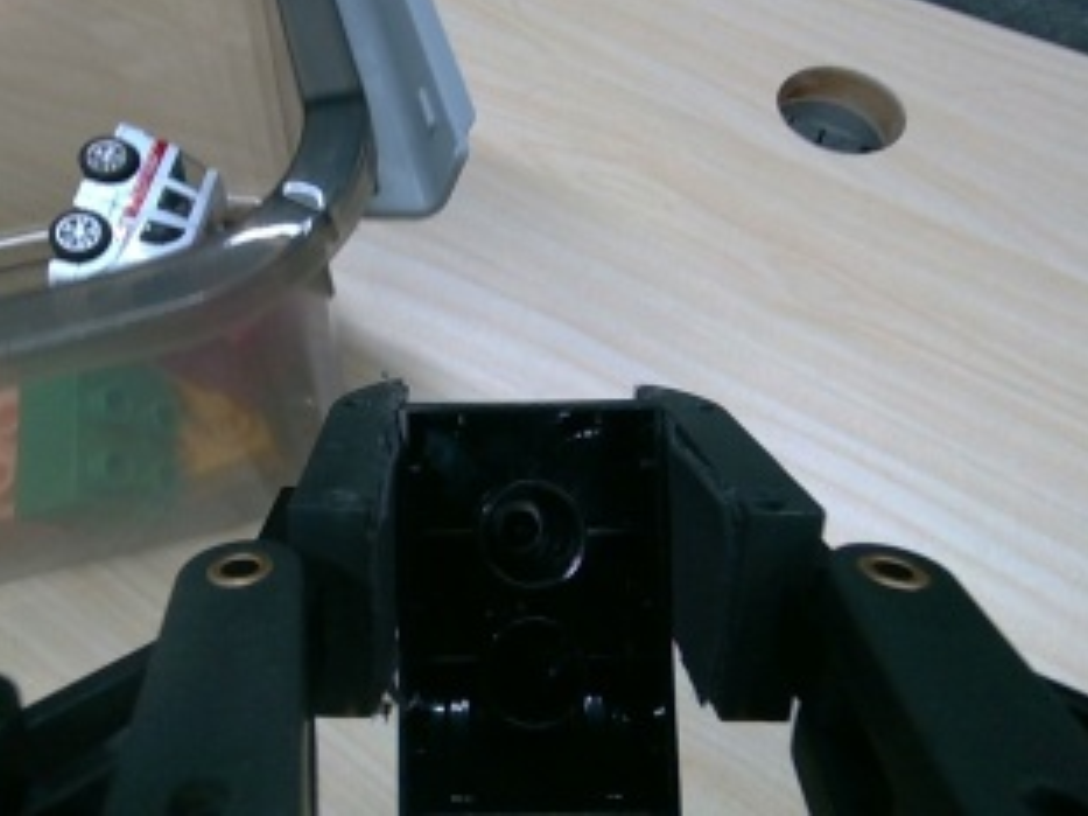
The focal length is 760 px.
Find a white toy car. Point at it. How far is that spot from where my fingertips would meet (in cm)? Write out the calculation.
Where the fingertips would meet: at (517, 440), depth ≈ 11.2 cm
White toy car: at (152, 194), depth ≈ 22.7 cm
Forward = object depth - fingertip depth = 22.7 - 11.2 = 11.5 cm
Right of the fingertips ≈ -10.0 cm
Down from the fingertips ≈ -6.7 cm
Total distance = √(forward² + right² + down²) = √(11.5² + (-10.0)² + (-6.7)²) = 16.6 cm
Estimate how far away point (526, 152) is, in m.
0.293
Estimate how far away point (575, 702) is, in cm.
8.6
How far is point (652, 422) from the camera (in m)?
0.091
